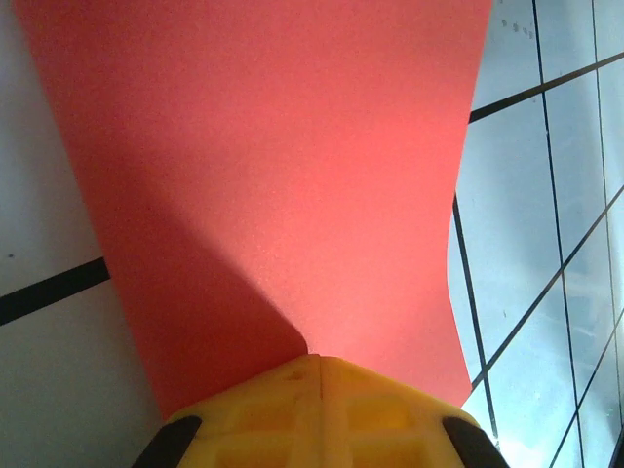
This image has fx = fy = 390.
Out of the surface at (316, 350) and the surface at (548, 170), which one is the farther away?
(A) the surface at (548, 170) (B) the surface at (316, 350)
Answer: A
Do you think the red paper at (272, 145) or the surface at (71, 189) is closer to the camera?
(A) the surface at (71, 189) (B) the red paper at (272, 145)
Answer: A
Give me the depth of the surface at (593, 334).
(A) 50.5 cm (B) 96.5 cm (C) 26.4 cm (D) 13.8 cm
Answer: C
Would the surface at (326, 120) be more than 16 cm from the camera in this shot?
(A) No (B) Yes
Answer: A
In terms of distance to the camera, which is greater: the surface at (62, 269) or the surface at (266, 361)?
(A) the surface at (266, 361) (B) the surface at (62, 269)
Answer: A
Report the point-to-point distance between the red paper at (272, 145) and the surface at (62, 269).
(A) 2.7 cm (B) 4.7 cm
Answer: B
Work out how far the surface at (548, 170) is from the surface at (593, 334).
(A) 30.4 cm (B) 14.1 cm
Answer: B
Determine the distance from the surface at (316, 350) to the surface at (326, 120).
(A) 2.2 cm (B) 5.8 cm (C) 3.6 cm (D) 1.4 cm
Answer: B
